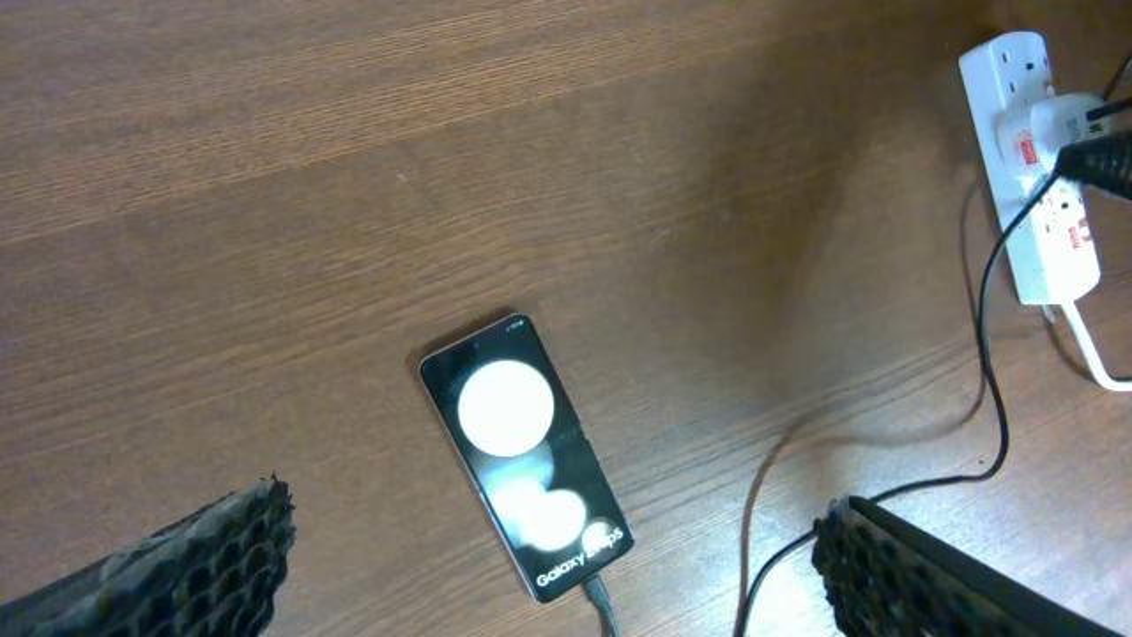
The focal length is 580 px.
If the robot exchanged the positions of the white adapter and the phone, would the white adapter appear on the right or left of the phone? -> left
Would nudging the camera leftward bring the white adapter closer to the middle of the view? -> no
